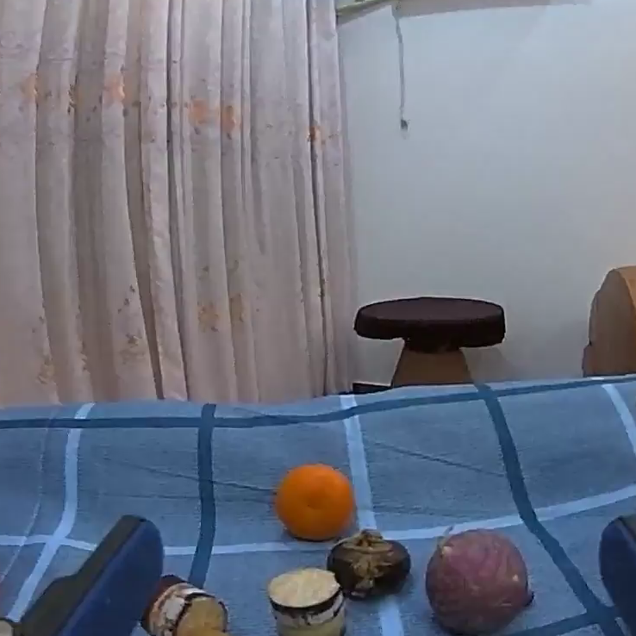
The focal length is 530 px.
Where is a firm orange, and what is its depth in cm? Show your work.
Pixel: (314, 502)
Edges: (275, 502), (354, 502)
Size in the image = 354 − 275 = 79 px
True size ≈ 4.9 cm
Distance from the camera = focal length × true size / size in the image = 530 × 4.9 / 79 = 32.9 cm
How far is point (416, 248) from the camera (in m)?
2.57
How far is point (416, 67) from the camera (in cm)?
229.4
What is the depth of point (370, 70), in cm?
236.5
